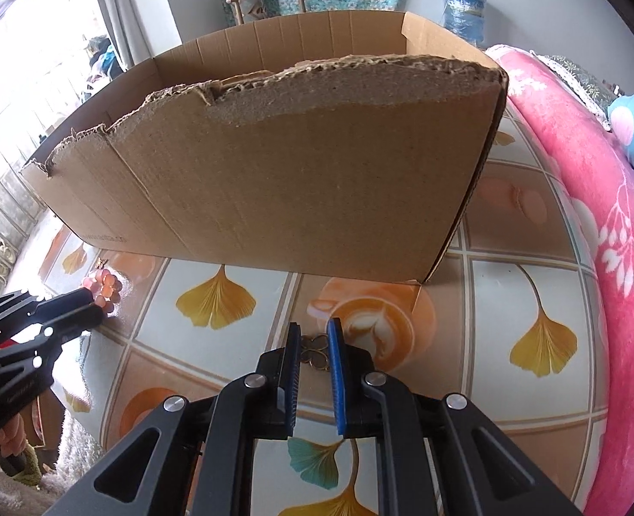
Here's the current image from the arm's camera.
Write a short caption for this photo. A gripper's dark jaws reach toward a small metal object in front of a torn box on a patterned table.
Give me the range from the camera to the point at (299, 352). [millimetres] Number only. 104
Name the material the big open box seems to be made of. Corrugated cardboard
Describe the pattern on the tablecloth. It has a tile-like grid with yellow ginkgo leaves and cups of latte art.
Depth estimate for the open-topped box @ (272, 162), please. [millimetres] Number only. 84
i need the depth for the point at (468, 145)
[millimetres] Number only. 63
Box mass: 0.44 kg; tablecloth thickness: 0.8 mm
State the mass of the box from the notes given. The box's mass is given as 0.44 kg.
Next, the distance between the point at (376, 142) and the open-topped box @ (272, 162). [millimetres] Number only. 34
